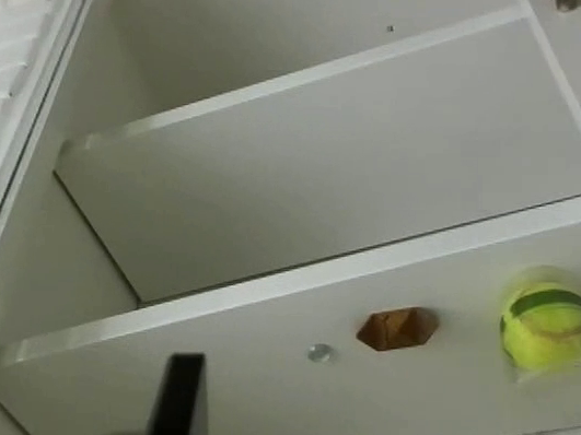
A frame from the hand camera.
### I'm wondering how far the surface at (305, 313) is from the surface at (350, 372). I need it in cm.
7.8 centimeters

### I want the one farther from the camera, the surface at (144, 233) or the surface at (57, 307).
the surface at (144, 233)

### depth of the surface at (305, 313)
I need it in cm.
62.2 centimeters

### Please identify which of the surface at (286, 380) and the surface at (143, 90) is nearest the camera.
the surface at (286, 380)

